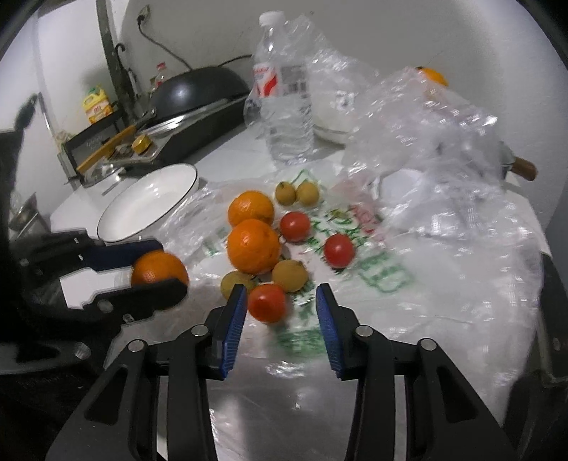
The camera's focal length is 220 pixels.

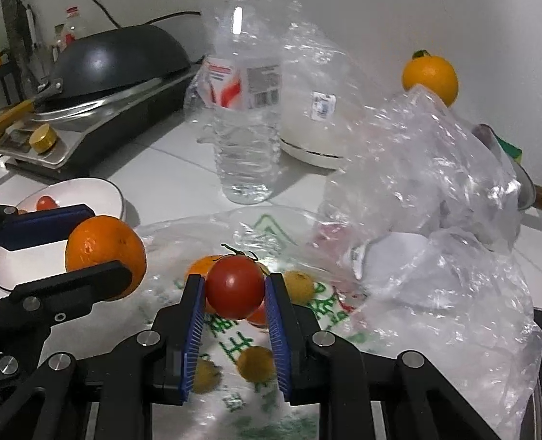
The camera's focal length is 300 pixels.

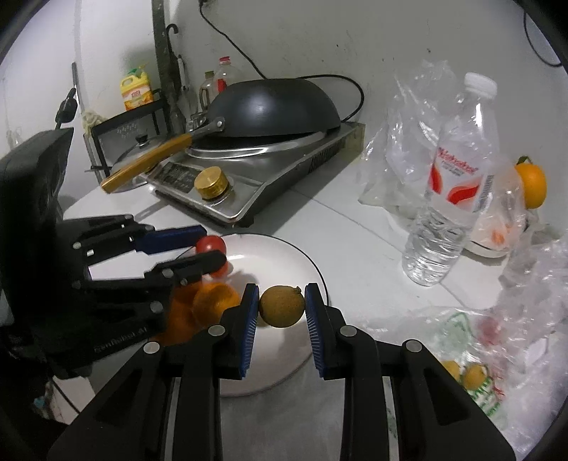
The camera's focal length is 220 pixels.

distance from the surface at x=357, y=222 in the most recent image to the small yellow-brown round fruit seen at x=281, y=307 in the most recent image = 231 mm
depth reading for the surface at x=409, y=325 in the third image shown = 155 mm
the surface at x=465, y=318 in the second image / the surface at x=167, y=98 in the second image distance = 530 mm
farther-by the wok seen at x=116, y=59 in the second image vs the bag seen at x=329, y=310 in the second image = 172 mm
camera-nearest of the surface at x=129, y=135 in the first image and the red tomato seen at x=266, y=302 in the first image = the red tomato seen at x=266, y=302 in the first image
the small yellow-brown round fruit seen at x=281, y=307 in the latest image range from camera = 112 mm
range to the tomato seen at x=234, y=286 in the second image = 116 mm
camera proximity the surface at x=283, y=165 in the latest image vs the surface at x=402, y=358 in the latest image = the surface at x=402, y=358 in the latest image
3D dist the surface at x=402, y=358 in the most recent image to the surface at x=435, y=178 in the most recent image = 166 mm
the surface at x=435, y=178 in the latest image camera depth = 158 mm
